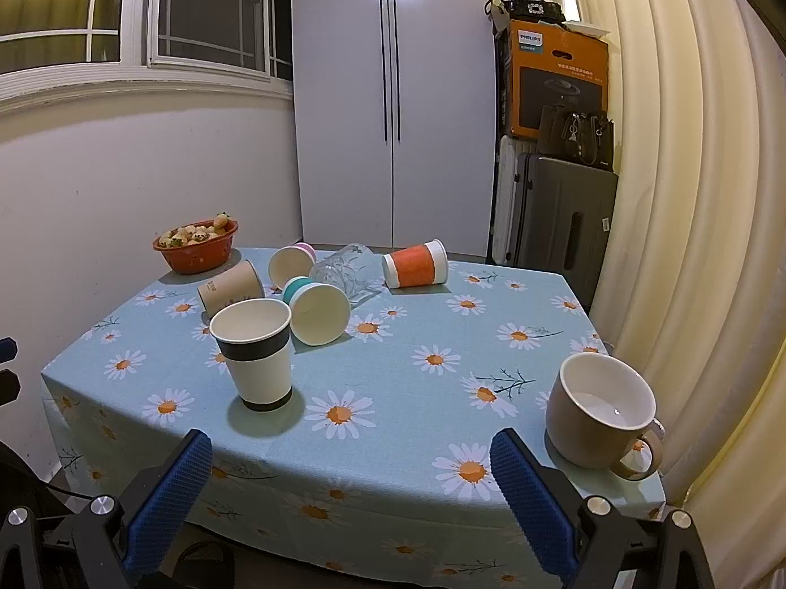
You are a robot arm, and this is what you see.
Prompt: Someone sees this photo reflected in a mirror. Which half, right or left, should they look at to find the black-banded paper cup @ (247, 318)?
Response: right

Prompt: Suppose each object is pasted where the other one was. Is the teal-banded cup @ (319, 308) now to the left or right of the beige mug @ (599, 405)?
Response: right

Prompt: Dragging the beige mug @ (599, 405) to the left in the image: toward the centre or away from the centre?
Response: toward the centre

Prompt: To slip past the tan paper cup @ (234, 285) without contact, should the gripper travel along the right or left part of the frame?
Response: right

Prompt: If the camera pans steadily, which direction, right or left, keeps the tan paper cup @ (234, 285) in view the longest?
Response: left

